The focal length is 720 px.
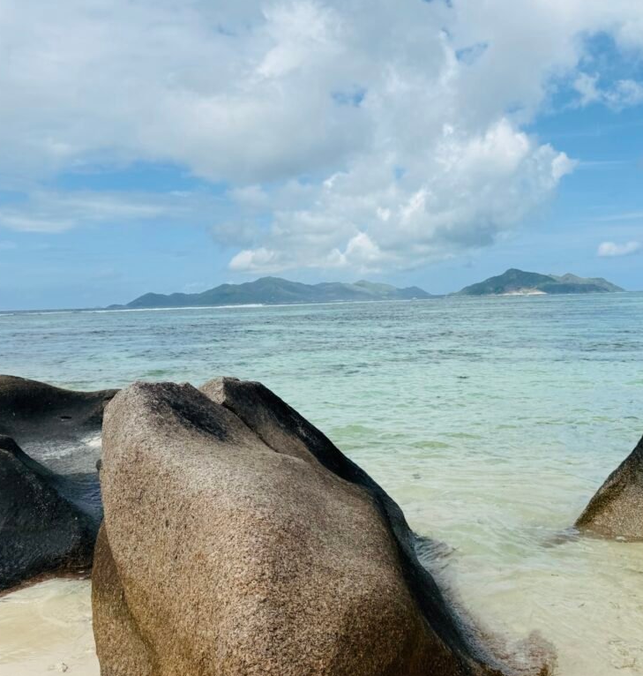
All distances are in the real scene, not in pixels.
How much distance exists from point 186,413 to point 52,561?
2.16m

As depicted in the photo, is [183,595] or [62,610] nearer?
[183,595]

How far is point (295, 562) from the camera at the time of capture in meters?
2.92

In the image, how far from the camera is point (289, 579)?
284cm

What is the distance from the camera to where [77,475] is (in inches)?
267

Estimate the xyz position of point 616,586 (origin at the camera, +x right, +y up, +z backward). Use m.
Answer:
(2.16, -1.82, -5.24)

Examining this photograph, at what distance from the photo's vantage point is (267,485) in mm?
3338

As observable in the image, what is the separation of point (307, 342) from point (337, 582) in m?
28.8

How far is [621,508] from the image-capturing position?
20.4 feet

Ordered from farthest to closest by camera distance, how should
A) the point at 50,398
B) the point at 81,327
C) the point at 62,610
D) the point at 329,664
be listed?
1. the point at 81,327
2. the point at 50,398
3. the point at 62,610
4. the point at 329,664

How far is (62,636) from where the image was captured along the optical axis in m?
4.63

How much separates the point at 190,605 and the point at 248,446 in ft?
4.85

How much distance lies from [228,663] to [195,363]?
68.5 feet

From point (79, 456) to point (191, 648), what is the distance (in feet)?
15.7

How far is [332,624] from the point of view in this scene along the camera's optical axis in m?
2.75

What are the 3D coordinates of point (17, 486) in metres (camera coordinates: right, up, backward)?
(-2.36, -1.15, -5.56)

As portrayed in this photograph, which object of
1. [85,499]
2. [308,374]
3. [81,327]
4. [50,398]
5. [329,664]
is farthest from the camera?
[81,327]

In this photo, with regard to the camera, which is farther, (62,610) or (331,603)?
(62,610)

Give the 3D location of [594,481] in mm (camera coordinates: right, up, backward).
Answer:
(3143, -1654, -8234)

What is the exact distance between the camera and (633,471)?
6205 mm

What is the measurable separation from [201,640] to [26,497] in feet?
10.8

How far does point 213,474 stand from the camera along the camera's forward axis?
3.34 meters

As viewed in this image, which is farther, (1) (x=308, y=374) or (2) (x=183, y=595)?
(1) (x=308, y=374)
